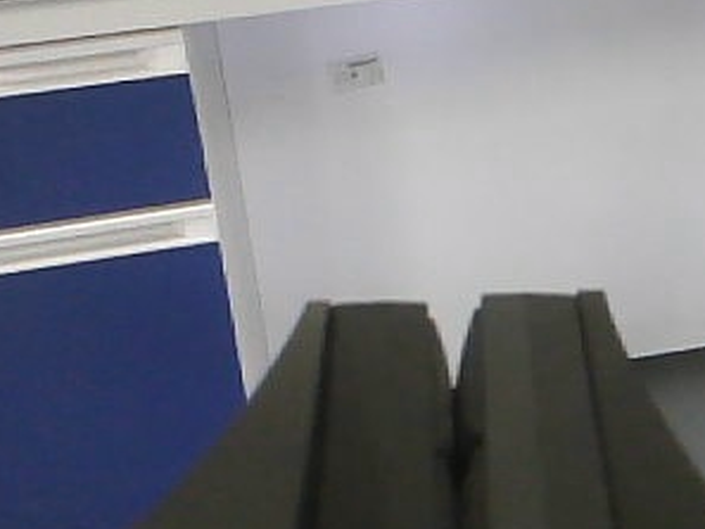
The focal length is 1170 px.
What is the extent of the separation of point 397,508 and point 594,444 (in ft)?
0.052

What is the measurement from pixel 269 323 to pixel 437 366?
1.336 m

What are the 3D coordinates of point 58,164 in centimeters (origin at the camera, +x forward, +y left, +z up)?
(89.1, 21.8, 7.5)

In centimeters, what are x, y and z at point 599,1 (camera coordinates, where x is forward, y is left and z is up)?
(124.6, -27.2, 28.8)

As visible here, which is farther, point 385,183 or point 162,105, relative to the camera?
point 385,183

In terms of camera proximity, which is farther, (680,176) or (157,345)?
(680,176)

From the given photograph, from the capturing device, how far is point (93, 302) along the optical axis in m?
0.954

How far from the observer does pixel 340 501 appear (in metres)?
0.093

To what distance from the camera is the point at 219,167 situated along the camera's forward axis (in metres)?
1.003

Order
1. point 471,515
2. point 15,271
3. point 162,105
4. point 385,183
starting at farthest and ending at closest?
1. point 385,183
2. point 15,271
3. point 162,105
4. point 471,515

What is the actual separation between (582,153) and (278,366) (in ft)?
4.202

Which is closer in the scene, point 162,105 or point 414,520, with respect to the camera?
point 414,520

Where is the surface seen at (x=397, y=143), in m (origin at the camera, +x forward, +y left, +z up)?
(1.319, -0.051, 0.136)

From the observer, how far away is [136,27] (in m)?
0.830

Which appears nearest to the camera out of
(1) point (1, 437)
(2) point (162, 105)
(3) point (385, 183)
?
(2) point (162, 105)

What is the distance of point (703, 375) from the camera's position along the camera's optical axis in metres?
1.484

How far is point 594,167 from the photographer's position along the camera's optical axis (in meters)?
1.362

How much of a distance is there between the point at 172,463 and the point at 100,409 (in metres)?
0.081

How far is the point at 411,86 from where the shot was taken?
128.3 cm

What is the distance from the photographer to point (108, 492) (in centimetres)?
106.0

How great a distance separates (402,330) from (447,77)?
3.897 feet

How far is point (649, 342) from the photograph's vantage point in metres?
1.512

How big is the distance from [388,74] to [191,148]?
0.428 metres
